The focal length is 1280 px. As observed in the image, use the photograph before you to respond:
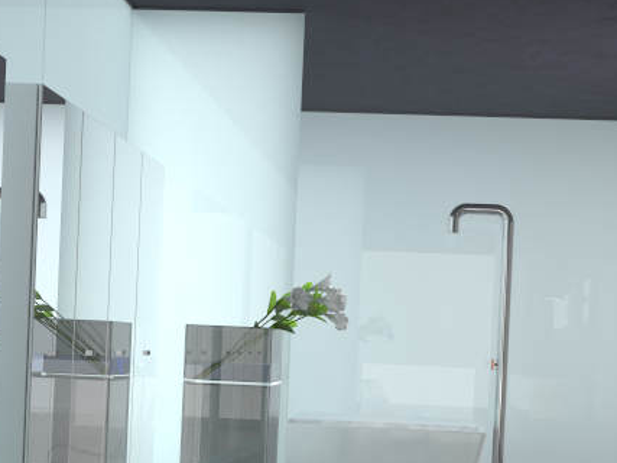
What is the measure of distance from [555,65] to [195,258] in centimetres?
355

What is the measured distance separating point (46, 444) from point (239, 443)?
2.24 meters

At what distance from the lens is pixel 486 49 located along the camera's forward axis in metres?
10.3

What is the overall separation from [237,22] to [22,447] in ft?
14.2

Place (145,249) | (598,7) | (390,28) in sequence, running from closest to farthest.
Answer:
(145,249), (598,7), (390,28)

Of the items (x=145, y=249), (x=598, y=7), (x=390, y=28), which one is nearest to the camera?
(x=145, y=249)

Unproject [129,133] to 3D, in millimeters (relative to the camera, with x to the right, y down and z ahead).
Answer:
(-1303, -701, 9494)

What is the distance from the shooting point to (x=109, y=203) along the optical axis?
24.5 feet

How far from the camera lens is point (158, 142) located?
31.0 feet

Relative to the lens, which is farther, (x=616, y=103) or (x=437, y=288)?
(x=437, y=288)

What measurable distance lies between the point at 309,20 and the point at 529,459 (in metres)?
5.35

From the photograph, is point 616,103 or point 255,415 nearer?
point 255,415

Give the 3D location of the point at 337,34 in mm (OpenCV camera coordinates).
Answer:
(225, -1504, 10066)

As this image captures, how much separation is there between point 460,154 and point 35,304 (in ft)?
24.8

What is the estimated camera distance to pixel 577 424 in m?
12.7

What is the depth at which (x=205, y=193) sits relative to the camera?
30.8ft

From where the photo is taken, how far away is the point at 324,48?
34.7ft

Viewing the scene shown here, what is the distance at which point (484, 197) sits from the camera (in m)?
13.0

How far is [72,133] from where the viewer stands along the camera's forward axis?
674 centimetres

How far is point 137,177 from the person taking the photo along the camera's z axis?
817 centimetres

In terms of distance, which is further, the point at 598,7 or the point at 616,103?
the point at 616,103

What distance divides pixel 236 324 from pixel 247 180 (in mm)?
1049

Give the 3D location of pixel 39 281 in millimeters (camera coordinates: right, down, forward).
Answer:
(-1296, 243, 6221)
